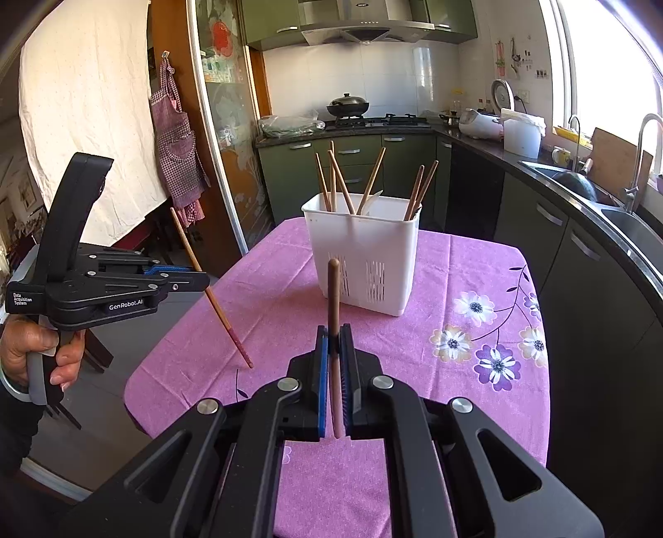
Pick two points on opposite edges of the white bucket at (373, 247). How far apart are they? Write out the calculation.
True size ≈ 13.8 cm
Opposite edges: (311, 247), (415, 258)
Apparent size = √((415 − 311)² + (258 − 247)²) = 105 px
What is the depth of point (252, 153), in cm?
162.1
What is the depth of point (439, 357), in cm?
29.7
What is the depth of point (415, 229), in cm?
27.4
